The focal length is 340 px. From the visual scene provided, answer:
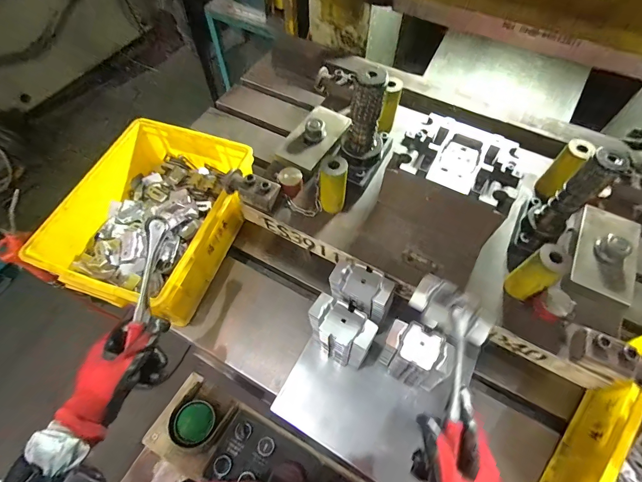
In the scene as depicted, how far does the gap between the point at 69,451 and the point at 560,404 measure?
656 millimetres

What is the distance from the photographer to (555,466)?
19.63 inches

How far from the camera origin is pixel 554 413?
0.531 metres

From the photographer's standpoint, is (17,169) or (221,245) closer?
(221,245)

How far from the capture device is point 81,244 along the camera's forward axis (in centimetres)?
63.8

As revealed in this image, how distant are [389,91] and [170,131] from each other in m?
0.424

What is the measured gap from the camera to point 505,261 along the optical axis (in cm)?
52.3

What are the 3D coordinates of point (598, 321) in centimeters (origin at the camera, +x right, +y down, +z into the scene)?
(39.8, 11.5, 49.4)

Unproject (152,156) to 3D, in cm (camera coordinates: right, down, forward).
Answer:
(-38.4, -19.3, 77.6)

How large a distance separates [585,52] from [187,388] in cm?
144.3

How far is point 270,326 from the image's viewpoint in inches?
24.28

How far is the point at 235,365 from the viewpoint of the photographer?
1.879ft

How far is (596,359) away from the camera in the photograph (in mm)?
435

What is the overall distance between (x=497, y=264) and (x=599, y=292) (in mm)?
135

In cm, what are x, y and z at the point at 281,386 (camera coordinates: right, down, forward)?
(-6.4, 23.7, 55.9)

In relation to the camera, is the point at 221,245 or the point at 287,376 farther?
the point at 221,245

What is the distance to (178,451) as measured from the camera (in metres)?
0.612

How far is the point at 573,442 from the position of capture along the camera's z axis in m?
0.507

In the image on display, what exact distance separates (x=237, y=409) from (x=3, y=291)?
180.6 cm

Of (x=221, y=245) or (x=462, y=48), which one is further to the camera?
(x=462, y=48)

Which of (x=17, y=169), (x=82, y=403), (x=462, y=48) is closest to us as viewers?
(x=82, y=403)

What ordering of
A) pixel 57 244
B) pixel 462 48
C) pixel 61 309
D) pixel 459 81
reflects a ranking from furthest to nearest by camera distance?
pixel 61 309 > pixel 462 48 > pixel 459 81 > pixel 57 244

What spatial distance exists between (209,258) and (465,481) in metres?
0.497
